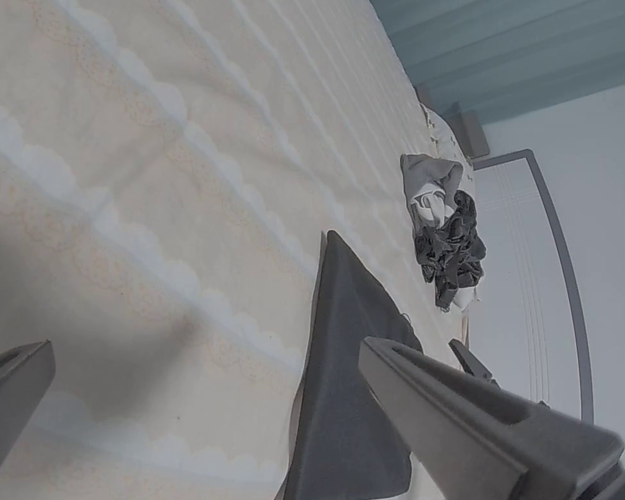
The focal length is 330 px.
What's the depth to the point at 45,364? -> 7.6 cm
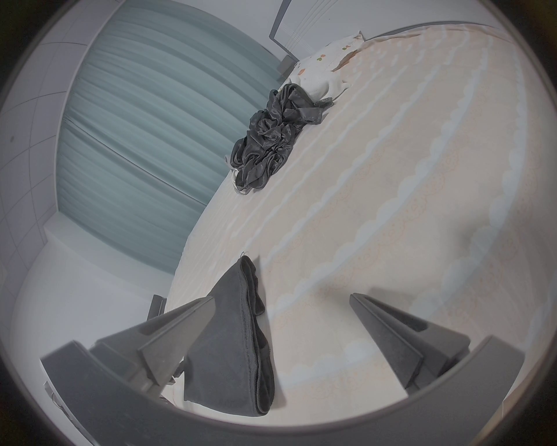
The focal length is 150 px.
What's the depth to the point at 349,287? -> 11.2 cm
